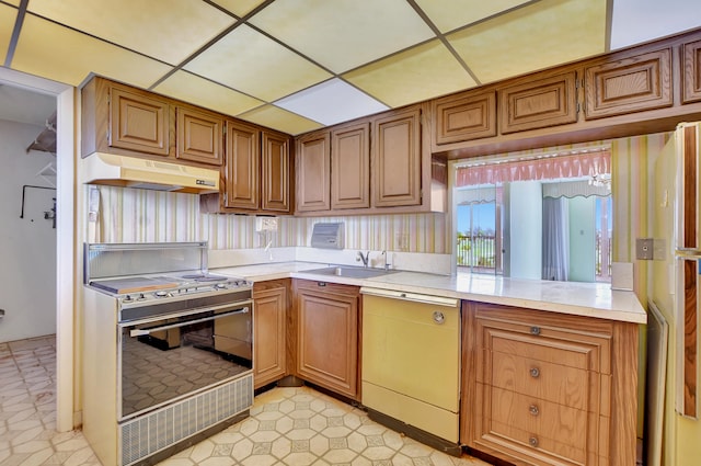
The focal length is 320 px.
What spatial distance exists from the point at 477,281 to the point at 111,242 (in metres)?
2.61

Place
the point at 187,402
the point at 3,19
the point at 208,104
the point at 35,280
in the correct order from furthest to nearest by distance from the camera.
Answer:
the point at 35,280
the point at 208,104
the point at 187,402
the point at 3,19

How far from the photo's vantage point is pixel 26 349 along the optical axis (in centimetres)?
348

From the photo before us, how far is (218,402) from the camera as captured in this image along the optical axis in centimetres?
214

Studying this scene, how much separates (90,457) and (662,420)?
9.81 feet

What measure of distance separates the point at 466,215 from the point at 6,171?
4.93m

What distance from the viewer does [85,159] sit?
2174mm

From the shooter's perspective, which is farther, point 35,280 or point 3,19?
point 35,280

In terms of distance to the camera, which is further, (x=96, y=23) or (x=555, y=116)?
(x=555, y=116)

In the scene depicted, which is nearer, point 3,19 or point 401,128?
point 3,19

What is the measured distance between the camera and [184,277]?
2.44 m

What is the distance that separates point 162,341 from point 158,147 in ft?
4.35

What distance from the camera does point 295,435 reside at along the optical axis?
2.09m

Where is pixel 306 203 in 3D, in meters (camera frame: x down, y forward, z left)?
(-0.29, 3.18, 0.43)

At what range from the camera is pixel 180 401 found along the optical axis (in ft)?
6.45

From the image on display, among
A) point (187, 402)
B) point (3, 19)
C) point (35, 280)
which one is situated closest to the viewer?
point (3, 19)

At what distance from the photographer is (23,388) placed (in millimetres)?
2666

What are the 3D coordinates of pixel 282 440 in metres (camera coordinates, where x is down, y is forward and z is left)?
(1.31, 2.05, 0.43)

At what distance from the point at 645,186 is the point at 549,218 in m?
0.77

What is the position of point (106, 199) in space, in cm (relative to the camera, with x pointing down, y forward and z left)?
(-24, 230, 173)

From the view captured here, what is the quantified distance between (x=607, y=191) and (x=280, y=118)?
2.44 metres

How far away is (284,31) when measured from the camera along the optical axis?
5.16 feet

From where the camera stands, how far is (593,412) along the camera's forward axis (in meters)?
1.52
